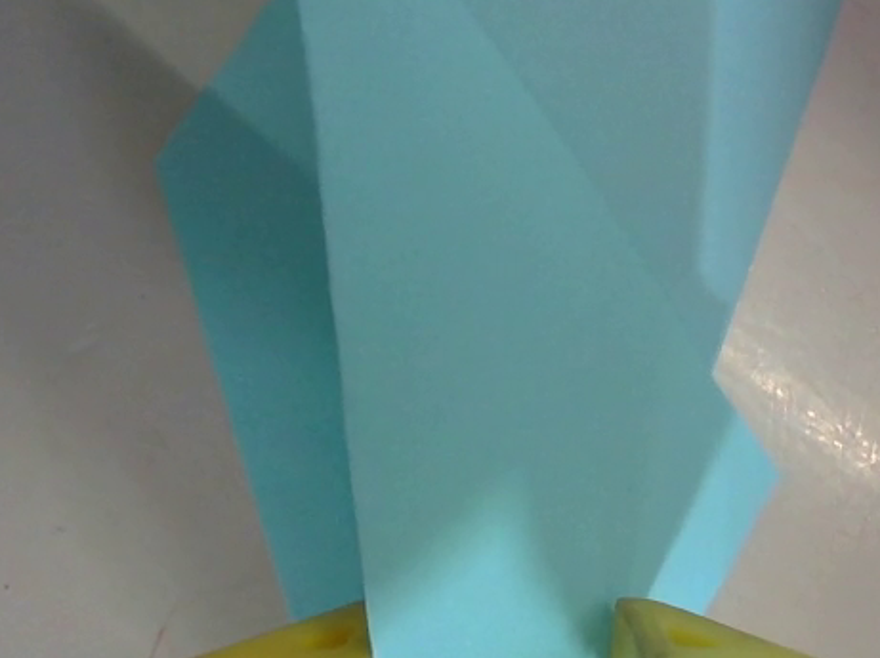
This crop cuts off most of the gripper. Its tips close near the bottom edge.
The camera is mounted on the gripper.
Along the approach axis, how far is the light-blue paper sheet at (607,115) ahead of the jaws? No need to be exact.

75 millimeters

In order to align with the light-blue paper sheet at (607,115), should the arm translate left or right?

right

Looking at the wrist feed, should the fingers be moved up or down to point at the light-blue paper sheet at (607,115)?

up

